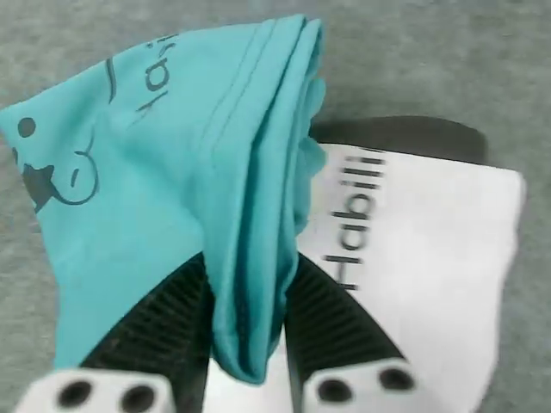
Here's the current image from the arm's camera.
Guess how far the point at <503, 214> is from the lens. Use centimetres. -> 24.8
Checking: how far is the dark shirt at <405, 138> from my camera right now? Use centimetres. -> 23.7
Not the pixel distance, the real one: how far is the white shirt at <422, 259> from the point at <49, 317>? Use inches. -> 8.5
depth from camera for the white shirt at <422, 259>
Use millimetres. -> 238
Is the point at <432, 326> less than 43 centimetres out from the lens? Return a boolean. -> True
